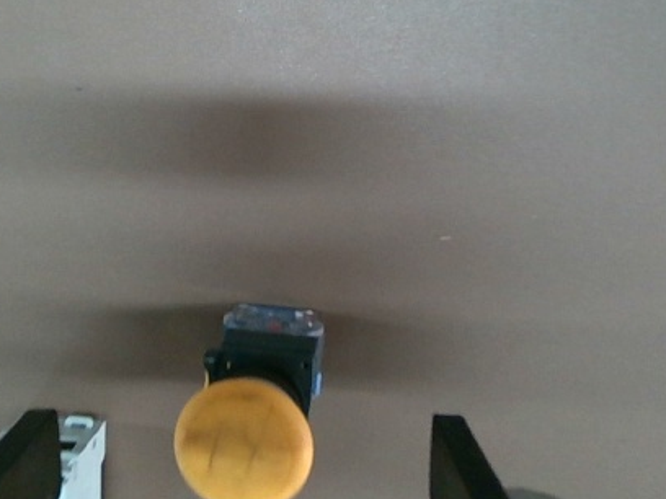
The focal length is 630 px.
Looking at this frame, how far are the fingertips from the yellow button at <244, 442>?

roughly 0.4 inches

